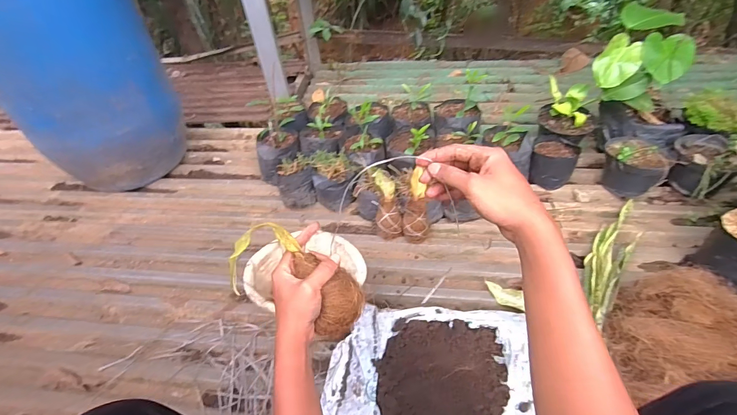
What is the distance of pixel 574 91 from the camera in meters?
1.104

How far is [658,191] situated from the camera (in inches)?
41.58

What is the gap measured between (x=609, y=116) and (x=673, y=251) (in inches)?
17.97

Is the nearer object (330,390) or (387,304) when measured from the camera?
(330,390)

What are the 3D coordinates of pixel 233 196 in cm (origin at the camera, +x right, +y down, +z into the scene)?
(-45.5, -3.7, 122.5)

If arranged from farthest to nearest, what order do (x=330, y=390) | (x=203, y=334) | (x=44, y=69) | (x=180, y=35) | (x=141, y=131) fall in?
(x=180, y=35), (x=141, y=131), (x=44, y=69), (x=203, y=334), (x=330, y=390)

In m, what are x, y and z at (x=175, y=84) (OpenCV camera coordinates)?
(-0.978, -0.622, 1.847)

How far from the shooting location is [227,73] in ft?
6.024

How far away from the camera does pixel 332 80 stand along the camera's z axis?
1.728 m

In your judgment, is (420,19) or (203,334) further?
(420,19)

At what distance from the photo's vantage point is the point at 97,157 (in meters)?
1.129

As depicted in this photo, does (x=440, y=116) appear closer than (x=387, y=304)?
No

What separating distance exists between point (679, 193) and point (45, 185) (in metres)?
2.086

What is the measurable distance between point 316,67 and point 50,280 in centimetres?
139.0

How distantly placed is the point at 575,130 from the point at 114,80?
1.382m

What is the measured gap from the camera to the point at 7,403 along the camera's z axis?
78.5cm

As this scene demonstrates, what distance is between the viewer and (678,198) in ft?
3.441

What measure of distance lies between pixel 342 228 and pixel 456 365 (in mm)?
518

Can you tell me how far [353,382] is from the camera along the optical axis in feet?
2.418

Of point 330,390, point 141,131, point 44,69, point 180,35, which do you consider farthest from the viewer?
point 180,35

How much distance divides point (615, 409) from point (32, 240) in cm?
148.7

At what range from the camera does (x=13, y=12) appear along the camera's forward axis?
0.873 meters

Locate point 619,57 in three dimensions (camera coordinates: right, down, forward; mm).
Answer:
(716, -428, 1038)
